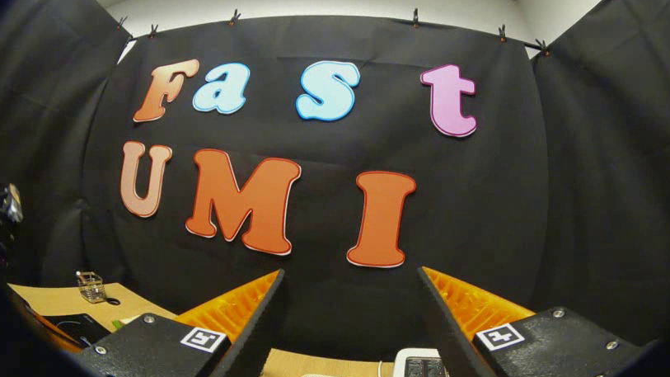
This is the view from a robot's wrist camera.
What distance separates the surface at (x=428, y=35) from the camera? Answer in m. ~0.649 m
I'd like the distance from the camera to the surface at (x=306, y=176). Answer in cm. ~66.0 cm
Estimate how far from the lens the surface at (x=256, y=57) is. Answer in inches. ~28.1 in
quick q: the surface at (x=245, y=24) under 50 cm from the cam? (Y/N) N
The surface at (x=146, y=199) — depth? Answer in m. ~0.732 m
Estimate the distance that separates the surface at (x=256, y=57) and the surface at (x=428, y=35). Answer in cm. ~55.2 cm
